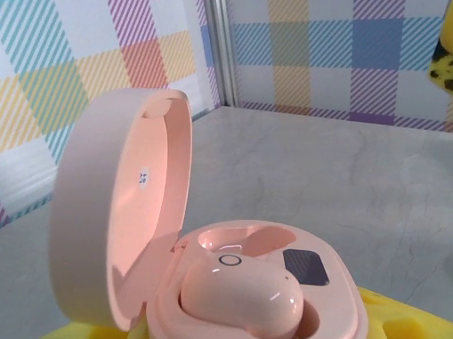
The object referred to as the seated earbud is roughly 2 centimeters long.
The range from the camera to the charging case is 5 centimeters.
